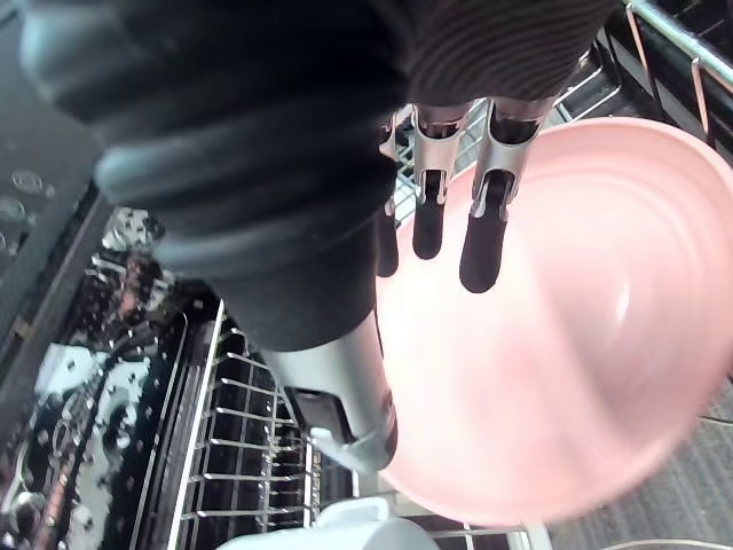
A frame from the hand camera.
What's the camera's distance to pixel (424, 408)?

207mm.

Depth estimate for pixel (39, 83), please.

41mm.

Using depth, how far is pixel (39, 83) from pixel (605, 433)?

200mm.

Could you check if pixel (495, 234) is closer to the camera than 63mm? True or false?

False.

Depth estimate for pixel (435, 92), please.

78mm.

How far away from the viewer does pixel (605, 433) sit?

148mm.

Need depth of pixel (190, 88) from the camera.

39mm.

So how far away from us is pixel (541, 26) in this picture?

64mm.

